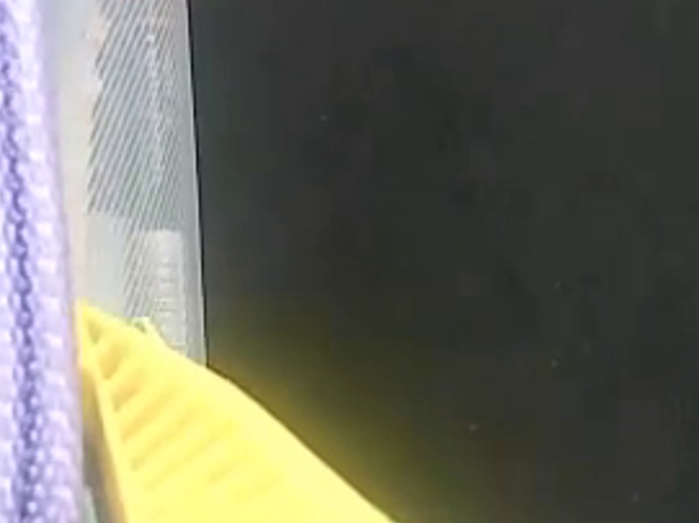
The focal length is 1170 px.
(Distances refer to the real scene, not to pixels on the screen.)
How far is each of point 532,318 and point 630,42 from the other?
0.072 metres

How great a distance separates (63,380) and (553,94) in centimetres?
18.1

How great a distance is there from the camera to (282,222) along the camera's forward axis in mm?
242

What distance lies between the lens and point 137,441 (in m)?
0.113

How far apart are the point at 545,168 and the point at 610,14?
0.043 m

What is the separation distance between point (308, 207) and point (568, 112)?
71 mm

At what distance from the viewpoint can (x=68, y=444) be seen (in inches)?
4.72

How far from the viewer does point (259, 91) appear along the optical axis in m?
0.243

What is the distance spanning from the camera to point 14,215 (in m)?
0.121

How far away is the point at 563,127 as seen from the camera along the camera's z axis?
0.278m

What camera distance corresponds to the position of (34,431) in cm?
11.9

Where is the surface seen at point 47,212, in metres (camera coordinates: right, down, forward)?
(-0.032, -0.005, 0.123)

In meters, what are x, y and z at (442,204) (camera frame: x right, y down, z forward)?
(0.020, -0.012, 0.260)

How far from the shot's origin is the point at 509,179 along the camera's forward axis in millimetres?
270

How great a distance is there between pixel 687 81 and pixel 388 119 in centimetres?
8.3

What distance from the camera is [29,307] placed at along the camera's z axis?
0.121 meters

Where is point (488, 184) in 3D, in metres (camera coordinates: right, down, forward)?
(0.030, -0.017, 0.267)

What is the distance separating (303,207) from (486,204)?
0.145 ft
